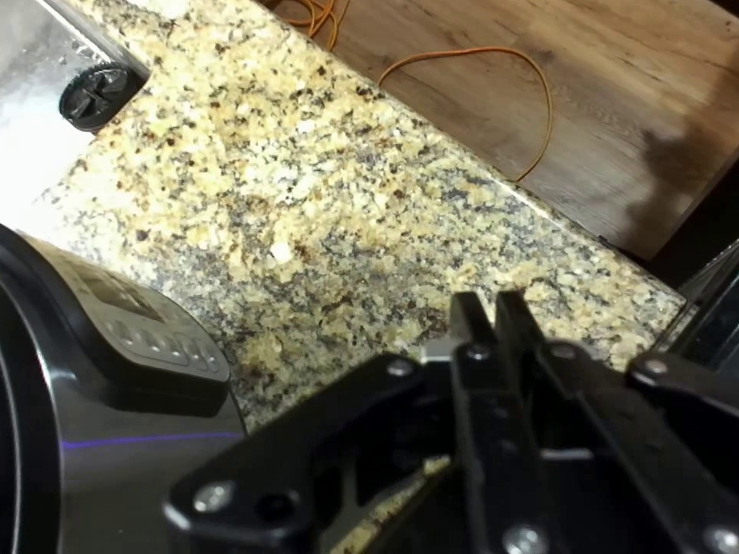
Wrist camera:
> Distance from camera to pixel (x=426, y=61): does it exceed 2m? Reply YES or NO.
NO
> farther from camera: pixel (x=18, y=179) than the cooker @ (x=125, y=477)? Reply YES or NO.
YES
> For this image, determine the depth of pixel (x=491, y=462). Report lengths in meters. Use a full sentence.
The scene depth at pixel (x=491, y=462) is 0.086m.
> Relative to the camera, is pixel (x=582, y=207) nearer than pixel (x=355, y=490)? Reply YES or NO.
NO
